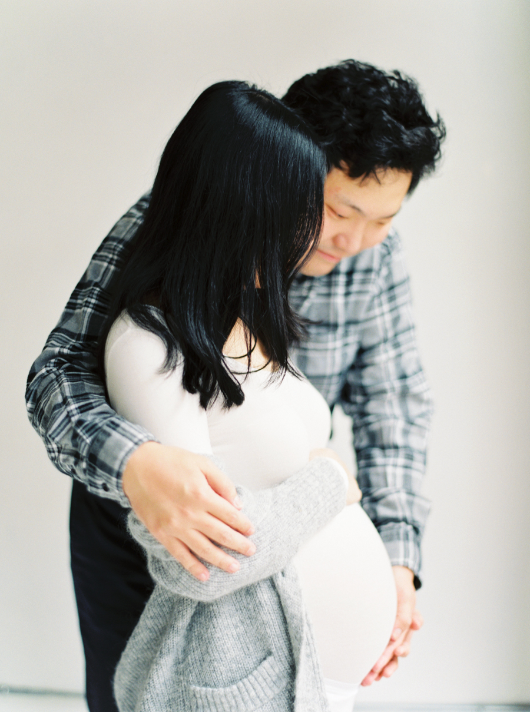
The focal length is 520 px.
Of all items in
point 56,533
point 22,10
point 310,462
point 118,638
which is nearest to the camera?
point 310,462

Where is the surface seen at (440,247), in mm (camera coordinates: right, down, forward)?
(476, -294, 1412)

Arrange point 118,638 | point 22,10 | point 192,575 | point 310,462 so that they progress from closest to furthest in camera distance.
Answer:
point 192,575 < point 310,462 < point 118,638 < point 22,10

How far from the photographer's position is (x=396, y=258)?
3.99ft

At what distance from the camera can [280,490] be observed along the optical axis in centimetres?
72

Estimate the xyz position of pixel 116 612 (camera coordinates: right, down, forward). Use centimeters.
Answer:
(-29, 50, 102)

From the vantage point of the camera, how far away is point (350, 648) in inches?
31.0

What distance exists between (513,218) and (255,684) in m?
1.25

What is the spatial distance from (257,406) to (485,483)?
107 cm

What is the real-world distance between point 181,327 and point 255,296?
0.12m

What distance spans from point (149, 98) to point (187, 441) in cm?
105

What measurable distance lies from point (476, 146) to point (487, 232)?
22 cm

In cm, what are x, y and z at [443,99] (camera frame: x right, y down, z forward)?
(46, -65, 133)

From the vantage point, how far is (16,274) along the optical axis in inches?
56.3

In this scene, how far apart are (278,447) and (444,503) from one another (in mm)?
995

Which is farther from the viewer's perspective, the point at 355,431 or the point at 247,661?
the point at 355,431

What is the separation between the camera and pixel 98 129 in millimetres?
1349

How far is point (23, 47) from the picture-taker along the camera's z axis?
130cm

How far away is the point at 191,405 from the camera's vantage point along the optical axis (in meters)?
0.67

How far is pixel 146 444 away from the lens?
0.63m

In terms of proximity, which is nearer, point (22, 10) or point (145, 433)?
point (145, 433)

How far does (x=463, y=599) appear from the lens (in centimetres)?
160

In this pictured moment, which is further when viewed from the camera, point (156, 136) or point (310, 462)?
point (156, 136)
